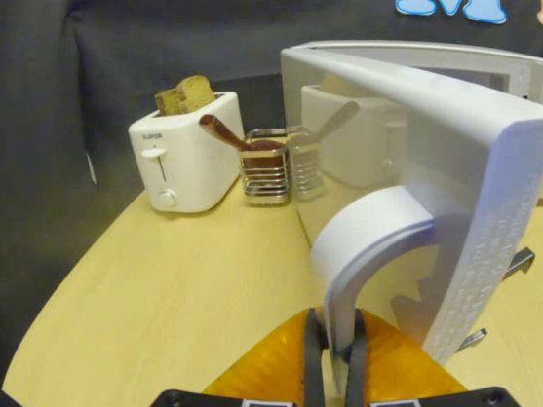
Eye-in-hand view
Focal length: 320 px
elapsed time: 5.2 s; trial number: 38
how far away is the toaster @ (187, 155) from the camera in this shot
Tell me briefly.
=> It's about 44.4 centimeters away.
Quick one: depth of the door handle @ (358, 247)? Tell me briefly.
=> Around 9.2 centimeters.
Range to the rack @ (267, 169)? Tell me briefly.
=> 46.8 centimeters or so.
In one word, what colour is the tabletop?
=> Yellow
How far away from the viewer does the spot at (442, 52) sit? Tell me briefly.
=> About 29.8 centimeters from the camera.
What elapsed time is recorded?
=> The recorded elapsed time is 5.2 seconds.
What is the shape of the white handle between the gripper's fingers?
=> The handle is curved like an arch.
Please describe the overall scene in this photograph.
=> A gripper with orange fingers is positioned at the curved handle of an open white appliance door with a reflective panel. On the pale tabletop behind it stand a white toaster holding slices of bread and a small metal wire holder with a reddish-brown utensil. A dark cloth-like backdrop hangs behind the table.
